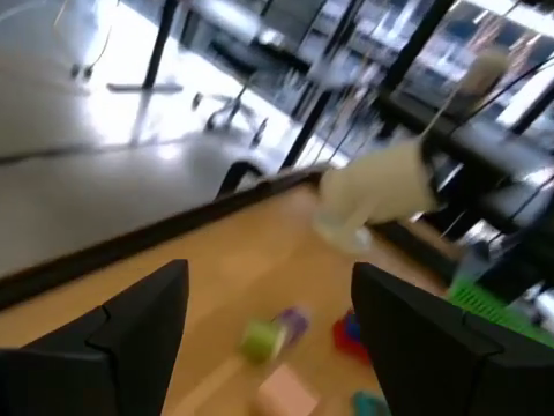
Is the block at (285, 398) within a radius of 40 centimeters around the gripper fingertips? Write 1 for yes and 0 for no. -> 1
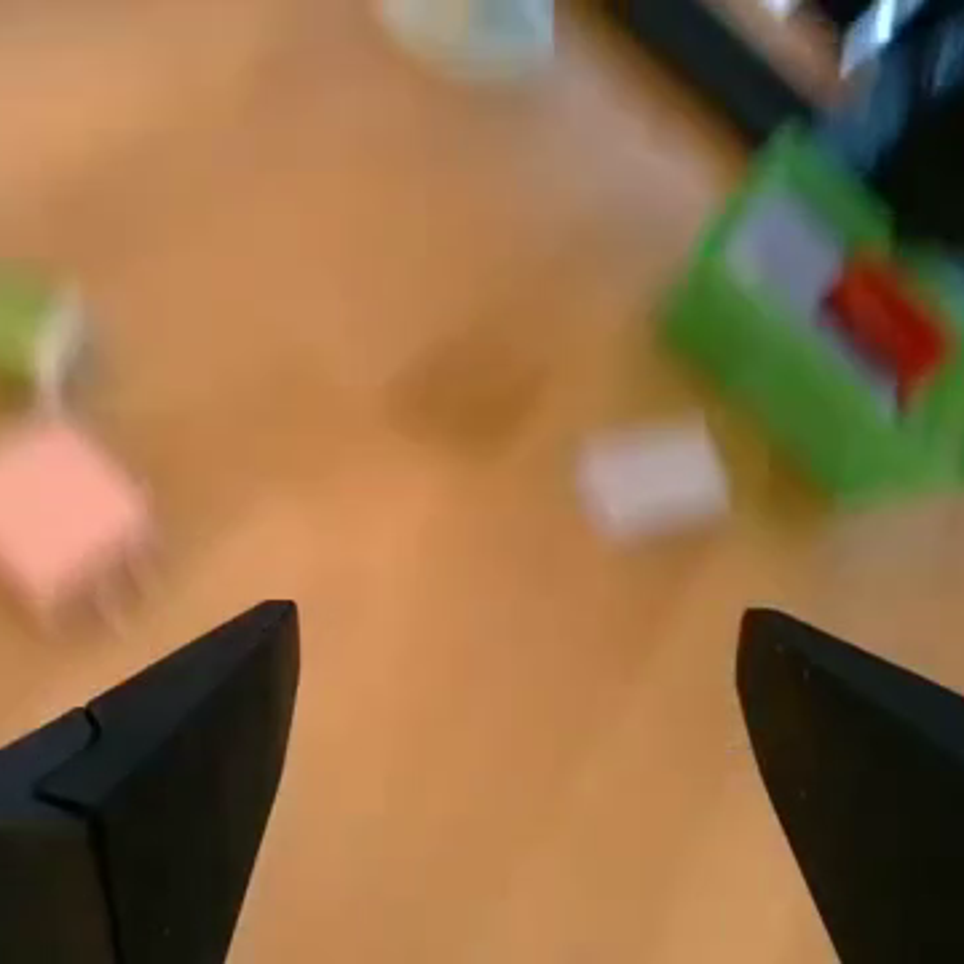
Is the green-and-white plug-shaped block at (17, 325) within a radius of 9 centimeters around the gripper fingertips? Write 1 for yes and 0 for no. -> 0
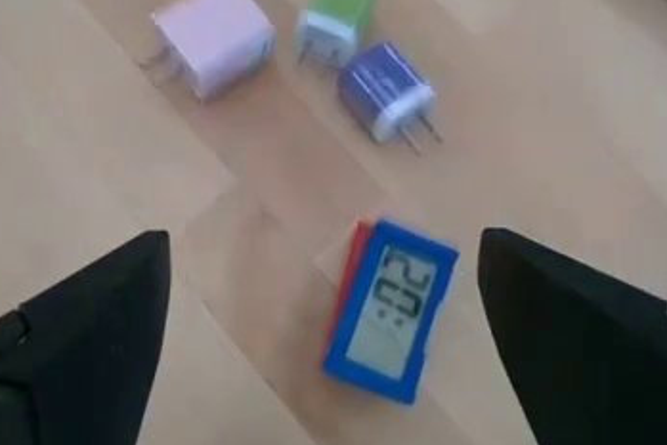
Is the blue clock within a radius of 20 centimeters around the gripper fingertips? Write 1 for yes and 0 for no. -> 1
